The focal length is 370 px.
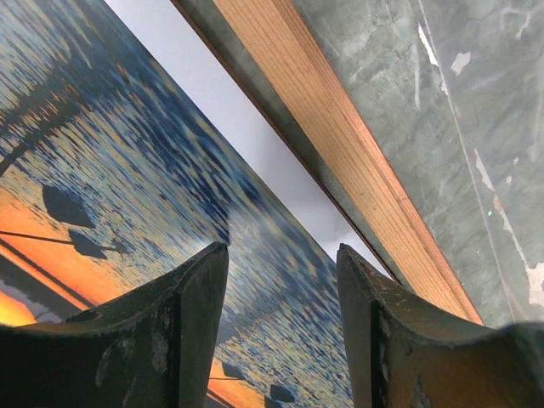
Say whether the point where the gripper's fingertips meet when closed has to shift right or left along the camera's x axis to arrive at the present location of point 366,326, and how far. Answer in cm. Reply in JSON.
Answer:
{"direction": "right", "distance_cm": 1.9}

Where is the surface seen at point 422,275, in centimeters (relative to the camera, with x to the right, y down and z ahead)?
(7.4, 3.5, 17.5)

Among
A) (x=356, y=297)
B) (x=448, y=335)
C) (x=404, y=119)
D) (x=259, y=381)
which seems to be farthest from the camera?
(x=259, y=381)

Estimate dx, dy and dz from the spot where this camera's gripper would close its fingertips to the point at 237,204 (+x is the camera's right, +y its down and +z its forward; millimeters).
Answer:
(-17, -18, 1)

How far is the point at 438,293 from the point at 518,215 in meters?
0.05

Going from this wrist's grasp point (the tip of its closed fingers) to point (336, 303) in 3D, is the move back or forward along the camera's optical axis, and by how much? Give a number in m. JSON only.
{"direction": "forward", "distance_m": 0.027}

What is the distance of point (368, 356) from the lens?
8.5cm

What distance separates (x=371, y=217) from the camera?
0.518 feet

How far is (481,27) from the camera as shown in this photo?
13.1 centimetres

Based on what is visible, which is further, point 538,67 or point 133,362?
point 538,67

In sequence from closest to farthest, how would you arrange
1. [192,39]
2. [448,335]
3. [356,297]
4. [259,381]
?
[448,335]
[356,297]
[192,39]
[259,381]

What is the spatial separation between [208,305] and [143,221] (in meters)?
0.05

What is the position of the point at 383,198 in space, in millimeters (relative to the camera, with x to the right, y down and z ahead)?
(48, -2, 154)

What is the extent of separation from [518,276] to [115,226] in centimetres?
19.9

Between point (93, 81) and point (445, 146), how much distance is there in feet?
0.45

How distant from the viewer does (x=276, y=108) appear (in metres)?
0.14

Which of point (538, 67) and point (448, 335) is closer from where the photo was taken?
point (448, 335)

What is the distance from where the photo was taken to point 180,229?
154 millimetres

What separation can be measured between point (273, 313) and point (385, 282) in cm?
9.0

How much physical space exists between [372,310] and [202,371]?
61mm

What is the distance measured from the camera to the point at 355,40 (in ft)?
0.43

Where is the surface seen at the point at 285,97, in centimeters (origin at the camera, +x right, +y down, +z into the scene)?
(0.5, -3.9, 13.3)

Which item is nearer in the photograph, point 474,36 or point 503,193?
point 474,36

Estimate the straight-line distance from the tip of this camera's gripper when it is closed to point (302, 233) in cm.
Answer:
1.4

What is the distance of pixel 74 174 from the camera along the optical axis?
141 mm

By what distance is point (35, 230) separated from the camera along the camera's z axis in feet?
0.49

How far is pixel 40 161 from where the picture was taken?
5.42 inches
